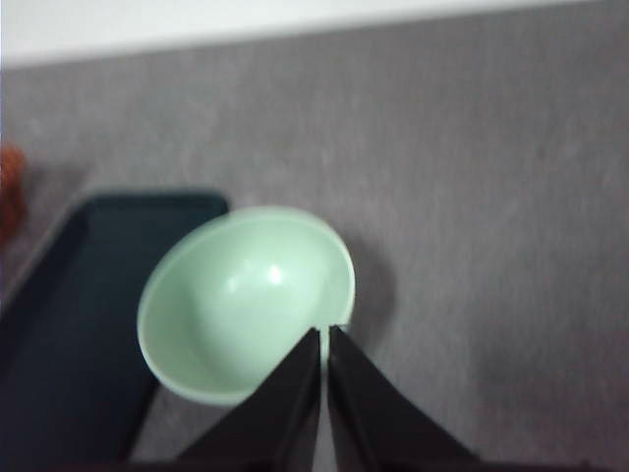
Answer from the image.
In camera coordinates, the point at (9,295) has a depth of 0.383 m.
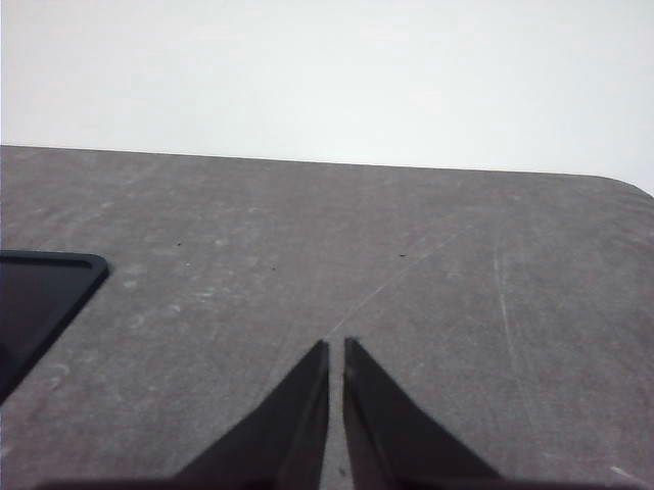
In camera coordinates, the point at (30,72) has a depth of 0.671 m.
